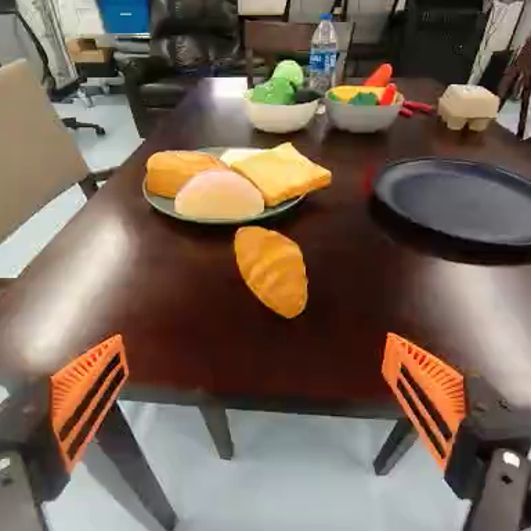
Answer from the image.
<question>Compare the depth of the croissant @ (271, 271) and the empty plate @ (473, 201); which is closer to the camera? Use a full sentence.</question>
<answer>Of the croissant @ (271, 271) and the empty plate @ (473, 201), nearest the camera position is the croissant.</answer>
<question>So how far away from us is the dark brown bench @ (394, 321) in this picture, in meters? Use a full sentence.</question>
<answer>Looking through the camera, the dark brown bench @ (394, 321) is about 0.315 meters away.</answer>
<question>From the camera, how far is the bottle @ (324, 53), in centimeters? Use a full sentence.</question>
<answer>The depth of the bottle @ (324, 53) is 74.3 centimeters.</answer>
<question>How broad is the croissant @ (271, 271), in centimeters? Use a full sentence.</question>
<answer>The width across the croissant @ (271, 271) works out to 6.6 centimeters.</answer>
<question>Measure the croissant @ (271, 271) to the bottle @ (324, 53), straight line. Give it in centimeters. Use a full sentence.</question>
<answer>distance from the croissant @ (271, 271) to the bottle @ (324, 53) is roughly 67.6 centimeters</answer>
